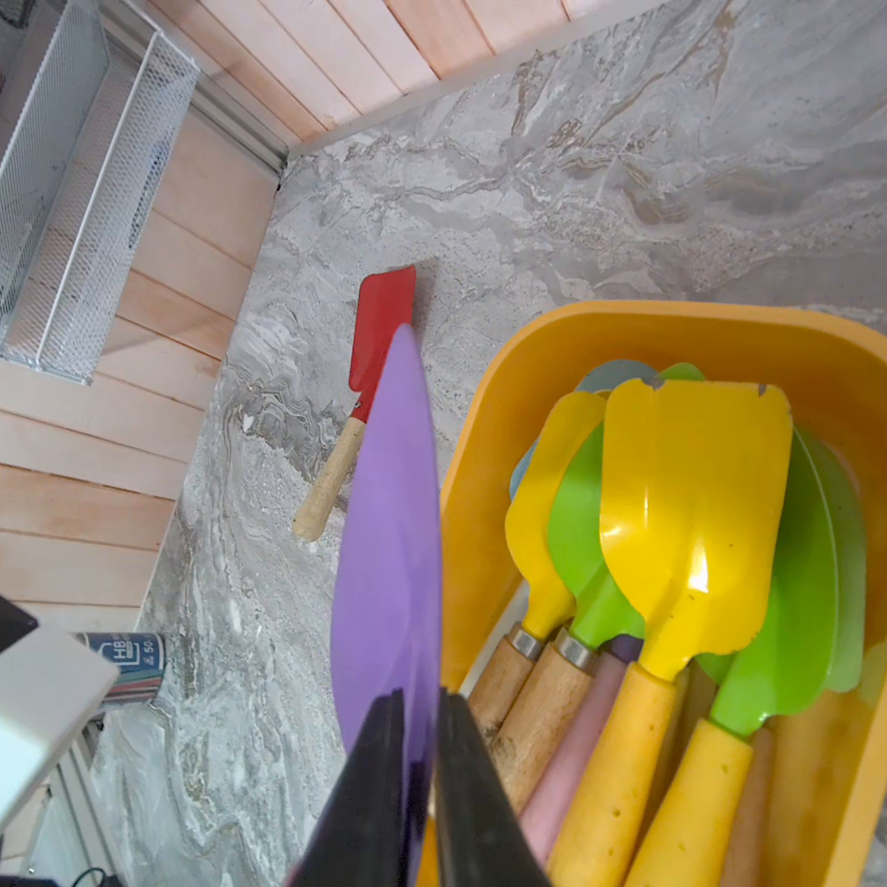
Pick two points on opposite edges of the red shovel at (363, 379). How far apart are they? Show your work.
Physical size ~ 19.8 cm
Edge pixels: (318, 538), (395, 270)
Size in the image = sqrt((395 - 318)**2 + (538 - 270)**2) = 279 px
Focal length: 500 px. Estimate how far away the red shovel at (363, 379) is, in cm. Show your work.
Depth = focal length * physical size / size in the image = 500 * 19.8 / 279 = 35.5 cm
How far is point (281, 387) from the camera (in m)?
0.490
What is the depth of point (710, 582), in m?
0.171
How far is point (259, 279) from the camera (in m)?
0.581
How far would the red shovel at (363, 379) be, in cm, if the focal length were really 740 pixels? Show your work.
Depth = focal length * physical size / size in the image = 740 * 19.8 / 279 = 52.5 cm
